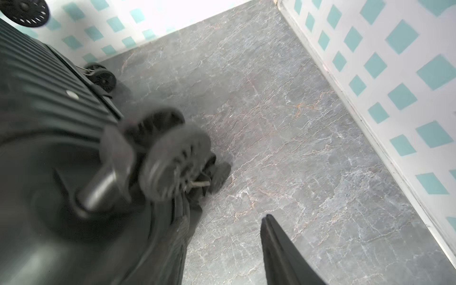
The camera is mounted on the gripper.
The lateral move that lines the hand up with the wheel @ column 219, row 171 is 1 cm left.
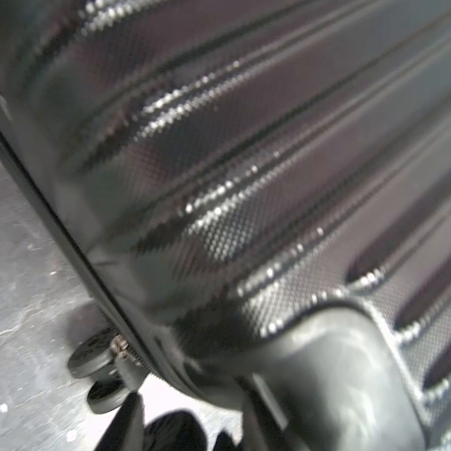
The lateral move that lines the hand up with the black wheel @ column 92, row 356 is 8 cm left.
